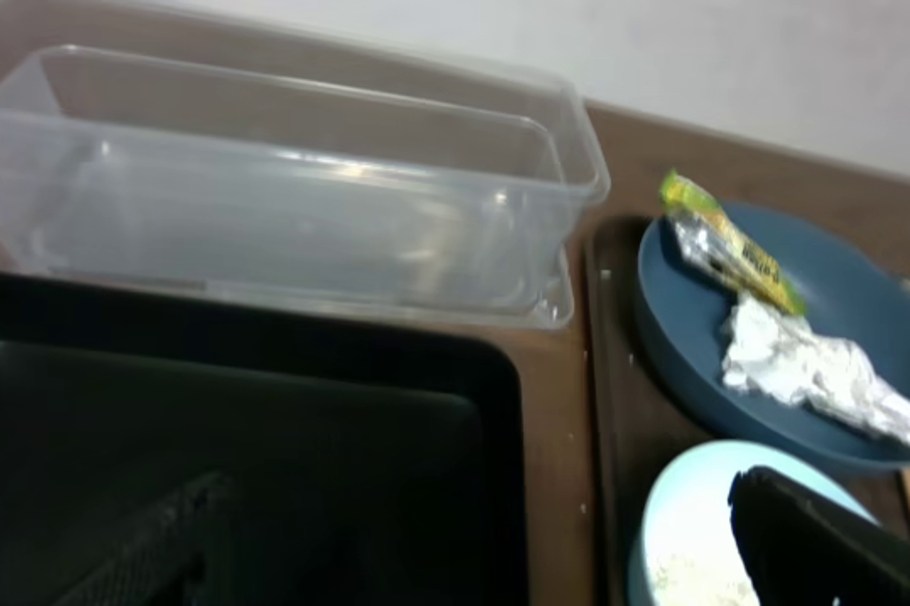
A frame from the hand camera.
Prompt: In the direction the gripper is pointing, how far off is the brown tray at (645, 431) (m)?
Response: About 0.172 metres, forward only.

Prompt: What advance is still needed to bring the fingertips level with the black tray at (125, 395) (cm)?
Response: Roughly 14.0 centimetres ahead of the tips.

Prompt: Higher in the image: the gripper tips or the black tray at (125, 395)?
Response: The black tray at (125, 395) is higher in the image.

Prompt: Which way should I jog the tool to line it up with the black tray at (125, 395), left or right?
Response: From what I can see, left.

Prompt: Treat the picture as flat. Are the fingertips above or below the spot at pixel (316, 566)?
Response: The fingertips appear above the spot at pixel (316, 566) in the picture.

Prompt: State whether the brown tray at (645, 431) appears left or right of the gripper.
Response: I'd say right.

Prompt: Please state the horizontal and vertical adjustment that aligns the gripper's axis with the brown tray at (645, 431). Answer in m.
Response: The gripper should go 0.090 metres to the right and 0.125 metres down.

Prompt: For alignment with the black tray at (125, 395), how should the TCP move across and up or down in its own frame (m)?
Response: To line the gripper up with the black tray at (125, 395) in its own frame, it should move 0.168 metres to the left and 0.079 metres down.

